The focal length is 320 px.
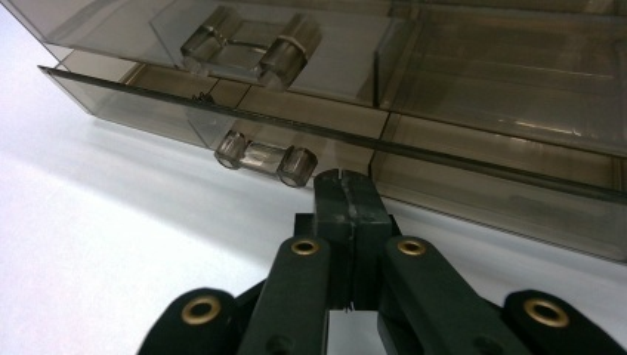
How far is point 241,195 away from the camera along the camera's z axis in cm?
12.7

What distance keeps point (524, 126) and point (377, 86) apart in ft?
0.11

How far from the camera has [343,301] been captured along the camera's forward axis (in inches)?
2.92

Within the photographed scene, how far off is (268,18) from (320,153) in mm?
39

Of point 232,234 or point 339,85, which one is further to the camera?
point 232,234

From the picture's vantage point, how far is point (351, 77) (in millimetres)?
83

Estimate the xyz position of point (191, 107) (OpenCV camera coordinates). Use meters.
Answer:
(-0.039, -0.022, 0.103)

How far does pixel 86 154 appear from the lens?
0.15 meters

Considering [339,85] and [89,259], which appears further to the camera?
[89,259]

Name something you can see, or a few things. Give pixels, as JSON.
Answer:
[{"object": "smoky clear drawer box", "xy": [414, 89]}]

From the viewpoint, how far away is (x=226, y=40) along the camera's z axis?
0.294 feet

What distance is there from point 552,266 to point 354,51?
0.09 metres

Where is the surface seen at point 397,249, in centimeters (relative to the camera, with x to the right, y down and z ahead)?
(1.7, 1.4, 6.4)

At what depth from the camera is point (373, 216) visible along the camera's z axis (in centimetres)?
7.2

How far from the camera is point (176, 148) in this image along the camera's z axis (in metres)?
0.15

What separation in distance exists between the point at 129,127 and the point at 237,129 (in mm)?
88

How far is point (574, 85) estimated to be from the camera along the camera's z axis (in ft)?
0.20

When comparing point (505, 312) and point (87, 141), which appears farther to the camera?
point (87, 141)
